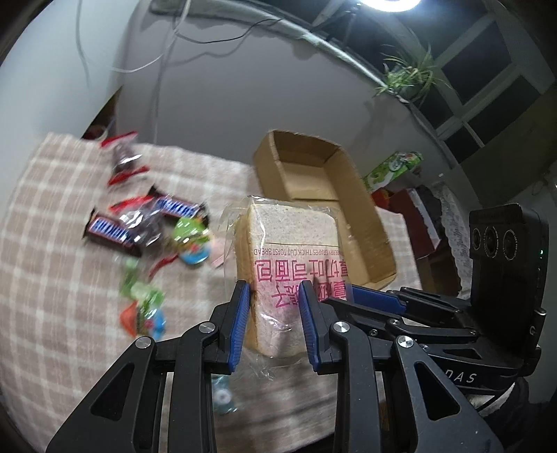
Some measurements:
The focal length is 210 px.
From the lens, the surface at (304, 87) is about 55.8 cm away.
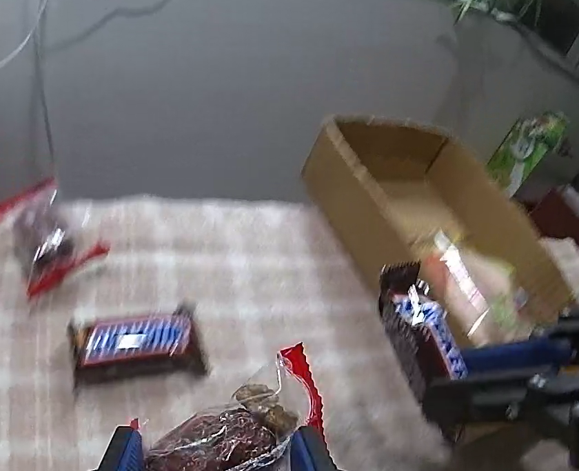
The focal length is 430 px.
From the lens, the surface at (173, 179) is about 77.0 cm away.
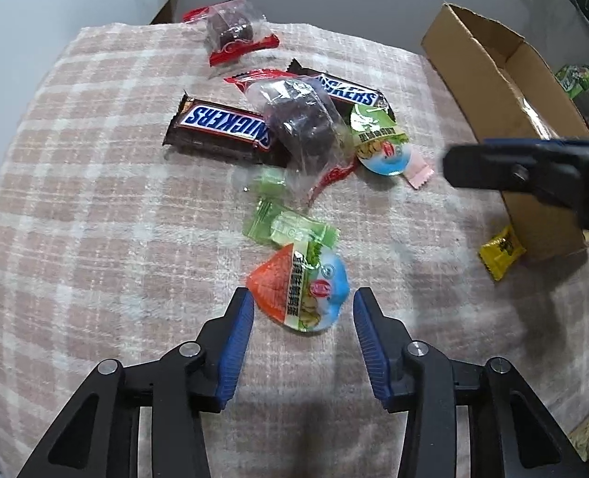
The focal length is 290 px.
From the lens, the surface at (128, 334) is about 12.2 cm away.
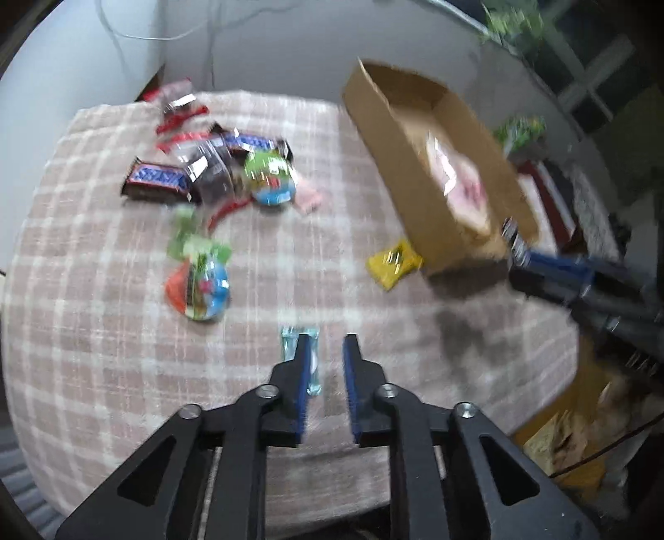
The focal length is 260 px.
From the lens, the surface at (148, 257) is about 15.5 cm away.
